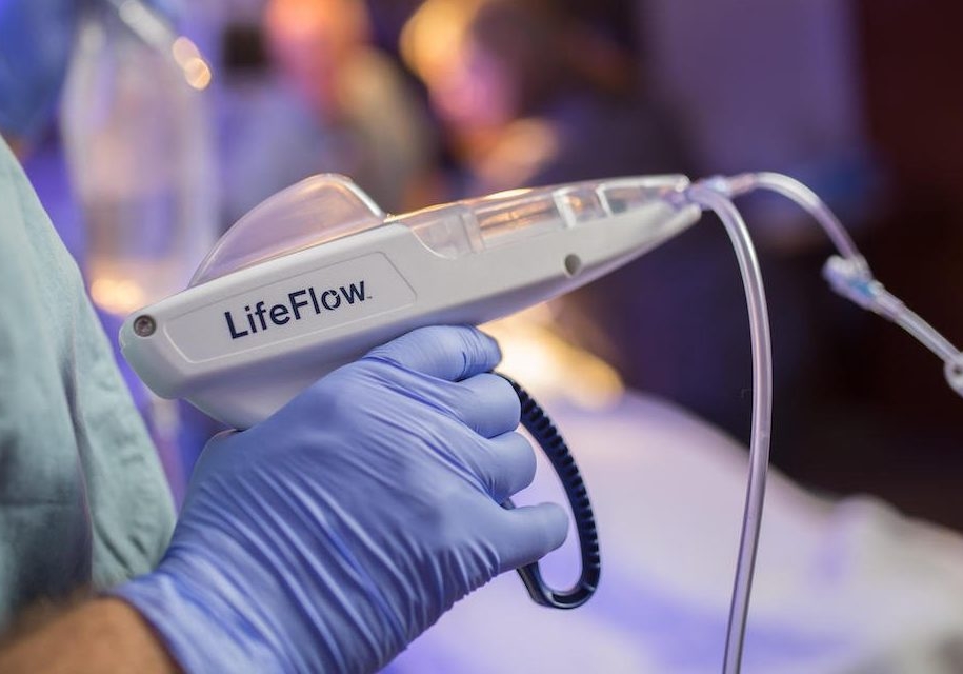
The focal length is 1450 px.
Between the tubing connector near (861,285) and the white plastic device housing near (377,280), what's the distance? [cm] 25.7 cm
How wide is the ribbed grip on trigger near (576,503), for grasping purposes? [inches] 1.3 in
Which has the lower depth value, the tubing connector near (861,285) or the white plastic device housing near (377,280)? the white plastic device housing
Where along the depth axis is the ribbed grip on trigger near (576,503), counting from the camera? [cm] 56.5 cm
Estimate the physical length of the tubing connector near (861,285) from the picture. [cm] 4.3 cm
